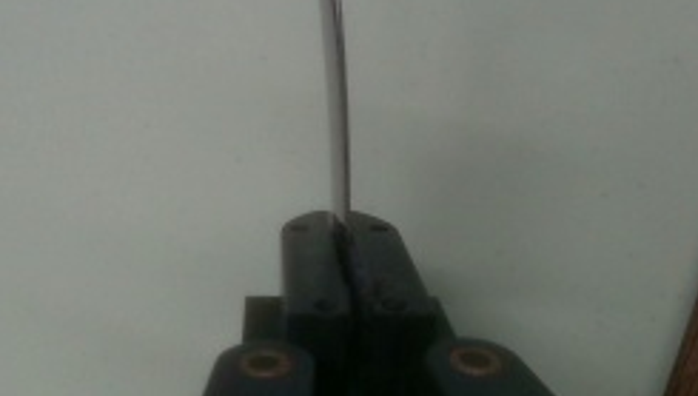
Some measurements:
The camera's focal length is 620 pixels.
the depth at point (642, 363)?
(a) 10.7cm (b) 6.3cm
a
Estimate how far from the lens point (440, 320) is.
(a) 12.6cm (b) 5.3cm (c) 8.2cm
c
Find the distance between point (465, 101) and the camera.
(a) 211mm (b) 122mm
b
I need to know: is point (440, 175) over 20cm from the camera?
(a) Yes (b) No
b
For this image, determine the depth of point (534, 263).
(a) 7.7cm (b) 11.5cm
b
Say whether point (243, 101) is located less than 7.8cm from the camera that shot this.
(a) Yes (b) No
b
